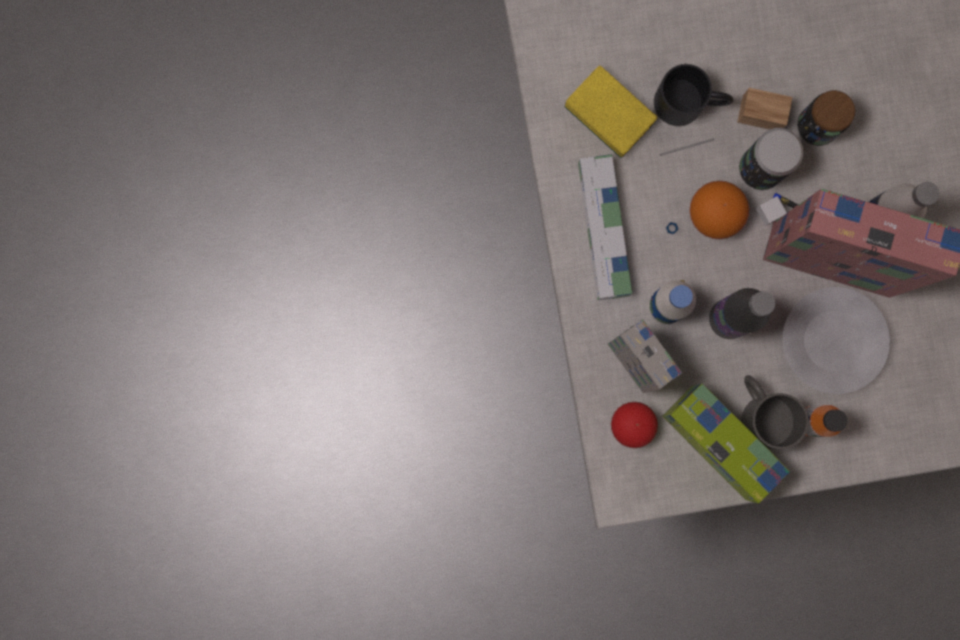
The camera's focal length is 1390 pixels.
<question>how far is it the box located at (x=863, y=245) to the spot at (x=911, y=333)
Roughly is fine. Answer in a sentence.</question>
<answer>The spot at (x=911, y=333) lies at a distance from the box located at (x=863, y=245) of about 0.3m.</answer>
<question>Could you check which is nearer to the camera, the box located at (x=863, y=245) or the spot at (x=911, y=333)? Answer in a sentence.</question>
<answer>Between the box located at (x=863, y=245) and the spot at (x=911, y=333), the one closer to the camera is the box located at (x=863, y=245).</answer>
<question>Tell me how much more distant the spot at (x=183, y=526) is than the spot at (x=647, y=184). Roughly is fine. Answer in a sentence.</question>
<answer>Behind the spot at (x=647, y=184), at a greater camera distance, sits the spot at (x=183, y=526), by 0.7m.</answer>
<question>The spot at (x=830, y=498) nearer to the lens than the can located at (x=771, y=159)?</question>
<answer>No</answer>
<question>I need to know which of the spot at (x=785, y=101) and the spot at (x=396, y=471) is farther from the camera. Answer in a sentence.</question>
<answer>In this photo, of the spot at (x=785, y=101) and the spot at (x=396, y=471), the more distant one is the spot at (x=396, y=471).</answer>
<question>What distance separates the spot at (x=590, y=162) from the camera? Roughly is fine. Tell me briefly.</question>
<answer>The spot at (x=590, y=162) is at a depth of 2.0m.</answer>
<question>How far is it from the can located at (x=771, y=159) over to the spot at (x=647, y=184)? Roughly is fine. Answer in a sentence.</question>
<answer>The segment joining the can located at (x=771, y=159) and the spot at (x=647, y=184) has a length of 0.2m.</answer>
